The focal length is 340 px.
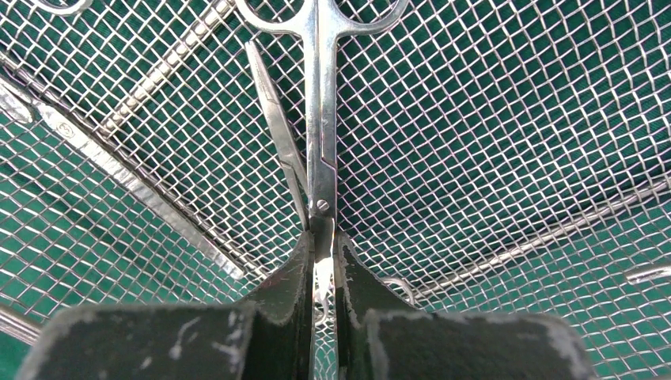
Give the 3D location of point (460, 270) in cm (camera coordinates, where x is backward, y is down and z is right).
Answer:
(-16.7, 3.8, 6.1)

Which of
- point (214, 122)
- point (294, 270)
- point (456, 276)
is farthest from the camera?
point (456, 276)

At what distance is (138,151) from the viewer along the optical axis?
139 millimetres

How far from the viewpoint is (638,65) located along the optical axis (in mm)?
112

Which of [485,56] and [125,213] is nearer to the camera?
[485,56]

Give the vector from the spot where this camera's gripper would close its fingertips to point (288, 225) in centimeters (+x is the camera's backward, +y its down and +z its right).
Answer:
(-0.7, -0.6, -1.8)

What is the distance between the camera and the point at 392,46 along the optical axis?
11.2 cm

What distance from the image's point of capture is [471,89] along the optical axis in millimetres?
118

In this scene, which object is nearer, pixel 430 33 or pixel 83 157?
pixel 430 33

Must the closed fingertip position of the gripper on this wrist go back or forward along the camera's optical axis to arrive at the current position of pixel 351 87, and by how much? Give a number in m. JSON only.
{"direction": "back", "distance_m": 0.030}

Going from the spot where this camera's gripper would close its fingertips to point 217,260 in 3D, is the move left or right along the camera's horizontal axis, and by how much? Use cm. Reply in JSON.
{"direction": "left", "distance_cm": 5.3}

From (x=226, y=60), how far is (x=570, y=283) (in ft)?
0.553

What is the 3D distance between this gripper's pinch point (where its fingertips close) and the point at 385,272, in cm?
3.9

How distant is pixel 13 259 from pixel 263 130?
166 millimetres

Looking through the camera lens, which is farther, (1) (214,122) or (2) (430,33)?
(1) (214,122)

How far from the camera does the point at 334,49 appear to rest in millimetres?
108

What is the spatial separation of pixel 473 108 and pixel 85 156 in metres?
0.154

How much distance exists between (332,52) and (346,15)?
0.041 ft

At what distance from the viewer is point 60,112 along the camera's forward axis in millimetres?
127

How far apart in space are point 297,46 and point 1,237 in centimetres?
18.3

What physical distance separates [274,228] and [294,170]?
3.4 cm

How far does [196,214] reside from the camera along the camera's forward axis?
154mm

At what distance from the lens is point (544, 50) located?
0.360ft

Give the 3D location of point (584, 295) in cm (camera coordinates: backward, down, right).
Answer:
(-14.8, 4.5, 10.9)

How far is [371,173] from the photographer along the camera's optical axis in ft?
0.457

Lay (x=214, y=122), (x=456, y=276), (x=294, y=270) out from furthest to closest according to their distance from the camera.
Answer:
(x=456, y=276), (x=214, y=122), (x=294, y=270)

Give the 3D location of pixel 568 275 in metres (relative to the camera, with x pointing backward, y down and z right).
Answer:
(-0.152, 0.038, 0.105)
